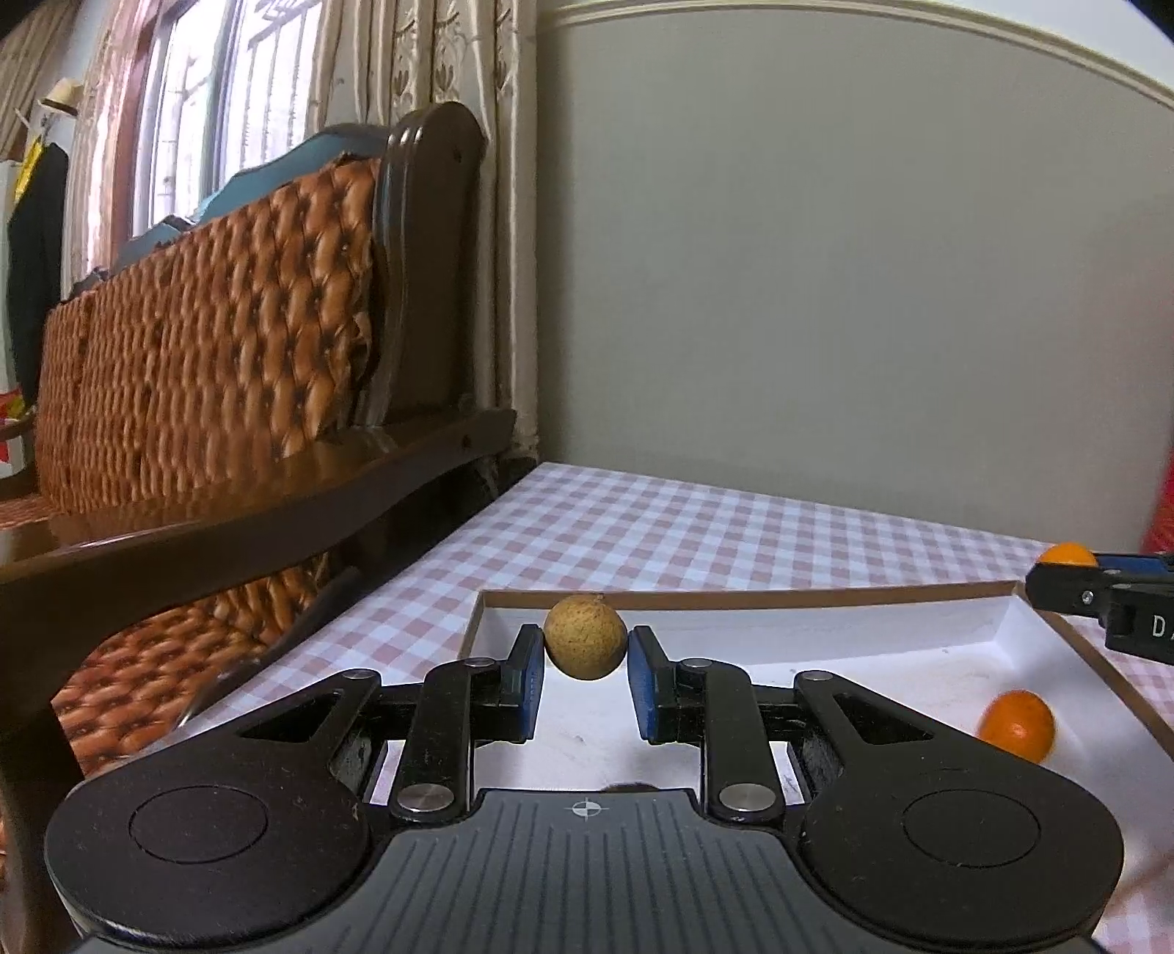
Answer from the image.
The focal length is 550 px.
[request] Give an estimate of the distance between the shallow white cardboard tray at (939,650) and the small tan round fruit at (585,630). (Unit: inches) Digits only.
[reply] 10
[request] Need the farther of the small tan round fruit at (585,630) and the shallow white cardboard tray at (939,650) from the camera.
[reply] shallow white cardboard tray
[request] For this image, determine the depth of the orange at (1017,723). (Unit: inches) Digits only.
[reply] 7
